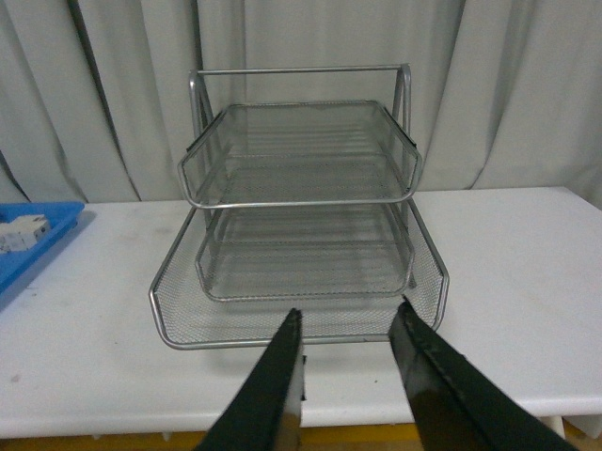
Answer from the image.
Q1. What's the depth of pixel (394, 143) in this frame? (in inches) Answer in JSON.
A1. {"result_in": 19.4}

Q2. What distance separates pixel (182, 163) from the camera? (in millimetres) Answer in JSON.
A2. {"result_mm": 402}

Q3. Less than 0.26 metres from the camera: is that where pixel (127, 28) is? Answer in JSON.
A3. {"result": false}

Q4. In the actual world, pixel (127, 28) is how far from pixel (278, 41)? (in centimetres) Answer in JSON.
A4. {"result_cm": 23.7}

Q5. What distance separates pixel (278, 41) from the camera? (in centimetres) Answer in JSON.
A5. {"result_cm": 60.0}

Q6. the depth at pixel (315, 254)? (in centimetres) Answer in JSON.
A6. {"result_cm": 58.0}

